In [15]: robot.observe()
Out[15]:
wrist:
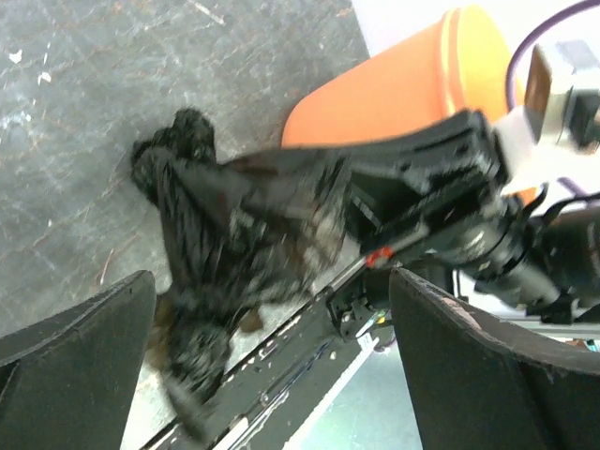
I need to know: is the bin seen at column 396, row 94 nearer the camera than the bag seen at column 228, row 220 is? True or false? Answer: False.
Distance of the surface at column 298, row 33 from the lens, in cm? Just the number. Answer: 60.7
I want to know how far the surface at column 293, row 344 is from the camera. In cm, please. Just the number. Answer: 50.2
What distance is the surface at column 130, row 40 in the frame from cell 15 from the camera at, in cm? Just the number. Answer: 39.8
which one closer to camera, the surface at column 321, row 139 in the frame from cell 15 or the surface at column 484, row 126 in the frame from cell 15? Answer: surface at column 484, row 126 in the frame from cell 15
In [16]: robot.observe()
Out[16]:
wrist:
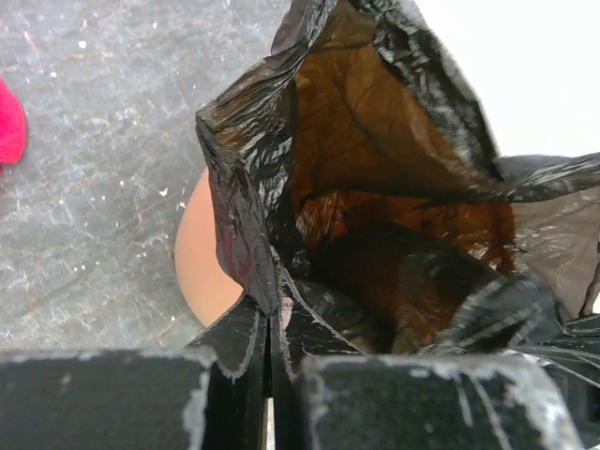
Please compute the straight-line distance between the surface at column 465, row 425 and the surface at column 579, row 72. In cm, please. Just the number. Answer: 79.9
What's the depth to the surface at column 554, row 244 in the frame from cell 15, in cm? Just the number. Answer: 25.3
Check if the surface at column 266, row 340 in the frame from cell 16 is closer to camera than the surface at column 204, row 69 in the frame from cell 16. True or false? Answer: True.
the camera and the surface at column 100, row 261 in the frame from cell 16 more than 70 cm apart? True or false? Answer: False.
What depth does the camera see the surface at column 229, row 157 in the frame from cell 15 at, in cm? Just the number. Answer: 47.2
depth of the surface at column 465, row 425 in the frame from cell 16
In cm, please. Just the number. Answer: 3.1
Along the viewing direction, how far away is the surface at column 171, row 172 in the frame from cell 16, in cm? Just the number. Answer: 46.3
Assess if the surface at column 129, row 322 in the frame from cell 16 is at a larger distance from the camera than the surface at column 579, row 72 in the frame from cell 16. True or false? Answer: False.
